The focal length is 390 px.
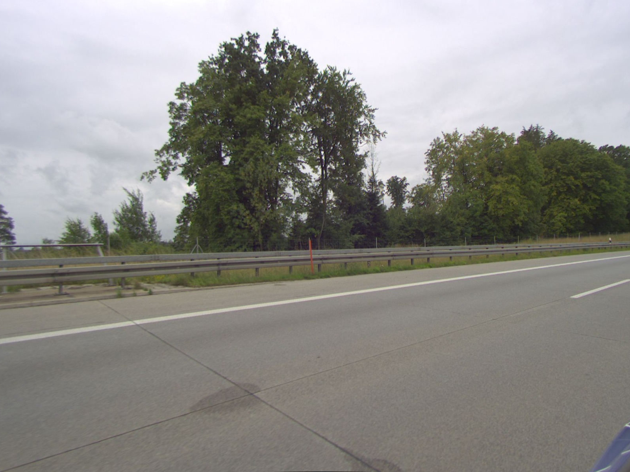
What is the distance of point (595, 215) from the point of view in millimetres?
78148

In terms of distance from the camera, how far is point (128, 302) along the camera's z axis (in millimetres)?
8318

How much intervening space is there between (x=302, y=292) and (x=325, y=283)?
5.48 ft

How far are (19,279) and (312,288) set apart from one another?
6542 mm

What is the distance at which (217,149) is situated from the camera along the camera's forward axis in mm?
39157

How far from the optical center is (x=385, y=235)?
171 feet

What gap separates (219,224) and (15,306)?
30.3 m

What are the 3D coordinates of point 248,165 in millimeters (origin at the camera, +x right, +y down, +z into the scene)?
(-5264, -5420, 31002)

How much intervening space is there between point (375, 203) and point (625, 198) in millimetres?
59680

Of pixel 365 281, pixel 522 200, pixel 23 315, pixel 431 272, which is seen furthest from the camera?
pixel 522 200

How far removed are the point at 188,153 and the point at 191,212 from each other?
19.4ft

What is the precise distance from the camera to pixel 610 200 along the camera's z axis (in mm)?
77895

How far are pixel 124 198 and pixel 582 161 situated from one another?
274 feet

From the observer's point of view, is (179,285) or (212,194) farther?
(212,194)

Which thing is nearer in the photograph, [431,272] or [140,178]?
[431,272]

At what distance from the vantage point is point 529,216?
54.9 meters

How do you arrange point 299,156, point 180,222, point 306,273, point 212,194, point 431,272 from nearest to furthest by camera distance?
1. point 306,273
2. point 431,272
3. point 212,194
4. point 299,156
5. point 180,222

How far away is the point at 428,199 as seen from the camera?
55.3m

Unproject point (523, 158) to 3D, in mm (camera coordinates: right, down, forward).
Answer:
(32261, -11573, 59633)

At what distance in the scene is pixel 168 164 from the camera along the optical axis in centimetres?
3602

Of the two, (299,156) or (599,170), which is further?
(599,170)

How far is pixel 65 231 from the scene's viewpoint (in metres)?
37.9

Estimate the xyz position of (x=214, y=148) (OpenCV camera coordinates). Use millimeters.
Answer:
(-9935, -8391, 39010)
